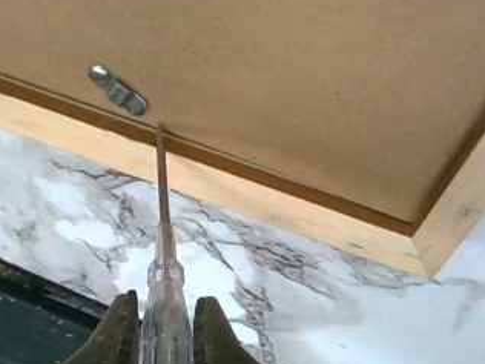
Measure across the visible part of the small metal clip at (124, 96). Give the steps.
Real size ≈ 2.4 cm
Opposite edges: (89, 68), (145, 113)
Size in pixels = √((145 - 89)² + (113 - 68)²) = 72 px
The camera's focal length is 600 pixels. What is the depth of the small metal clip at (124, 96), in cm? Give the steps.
Distance = focal length · real size / size in pixels = 600 · 2.4 / 72 = 20.0 cm
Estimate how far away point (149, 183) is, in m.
0.24
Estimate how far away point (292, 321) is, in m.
0.26
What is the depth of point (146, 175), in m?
0.21
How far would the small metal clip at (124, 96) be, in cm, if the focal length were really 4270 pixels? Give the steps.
Distance = focal length · real size / size in pixels = 4270 · 2.4 / 72 = 142.3 cm
